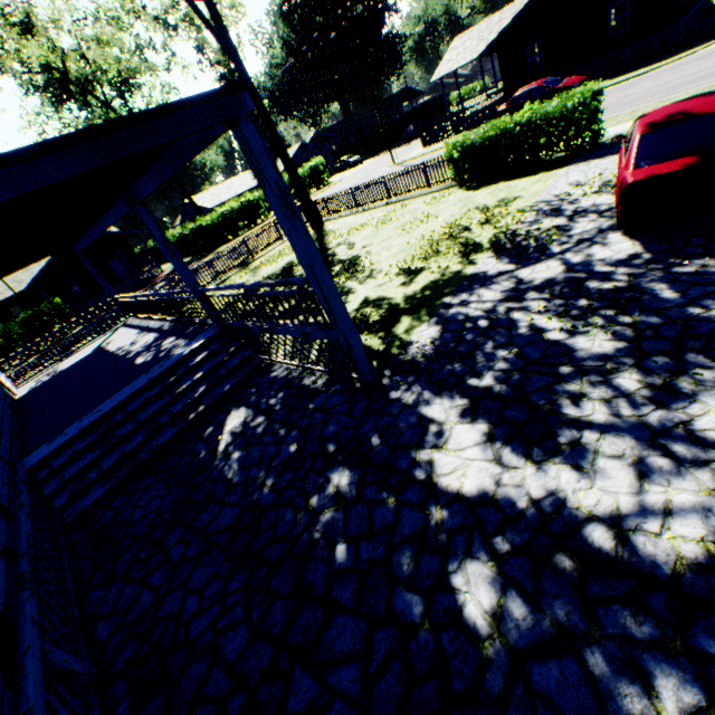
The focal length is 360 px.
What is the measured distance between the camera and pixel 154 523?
5586mm

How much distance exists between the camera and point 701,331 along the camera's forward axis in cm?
434

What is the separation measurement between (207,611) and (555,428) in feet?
14.5

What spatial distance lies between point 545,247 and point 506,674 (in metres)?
7.53

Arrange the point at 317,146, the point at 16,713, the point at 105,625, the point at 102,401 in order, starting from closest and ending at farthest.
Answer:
the point at 16,713, the point at 105,625, the point at 102,401, the point at 317,146

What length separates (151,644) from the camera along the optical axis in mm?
3951

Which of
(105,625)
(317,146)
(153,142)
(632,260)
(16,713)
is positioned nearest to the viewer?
(16,713)

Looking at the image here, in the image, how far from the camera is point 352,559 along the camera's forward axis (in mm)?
3799

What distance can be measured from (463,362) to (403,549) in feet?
9.93

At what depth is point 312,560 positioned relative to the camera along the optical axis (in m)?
3.98

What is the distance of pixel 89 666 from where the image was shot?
3.83m

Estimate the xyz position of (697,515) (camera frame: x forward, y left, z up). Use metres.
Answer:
(2.90, -2.76, -1.28)

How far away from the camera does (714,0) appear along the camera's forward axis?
114 ft

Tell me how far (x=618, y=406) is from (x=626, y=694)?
2613mm

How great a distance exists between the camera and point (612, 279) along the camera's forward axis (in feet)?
19.2

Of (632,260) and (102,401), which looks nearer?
(632,260)

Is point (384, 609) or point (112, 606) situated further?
point (112, 606)

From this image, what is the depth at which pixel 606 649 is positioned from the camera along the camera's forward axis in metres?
2.50

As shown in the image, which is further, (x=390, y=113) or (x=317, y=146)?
(x=390, y=113)

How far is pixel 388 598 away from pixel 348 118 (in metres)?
81.8

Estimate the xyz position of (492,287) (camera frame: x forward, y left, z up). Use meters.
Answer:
(7.25, -2.73, 1.42)

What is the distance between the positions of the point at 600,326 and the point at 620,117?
13524 millimetres

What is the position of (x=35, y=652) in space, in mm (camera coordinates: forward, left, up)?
(3154, 2844, -2607)
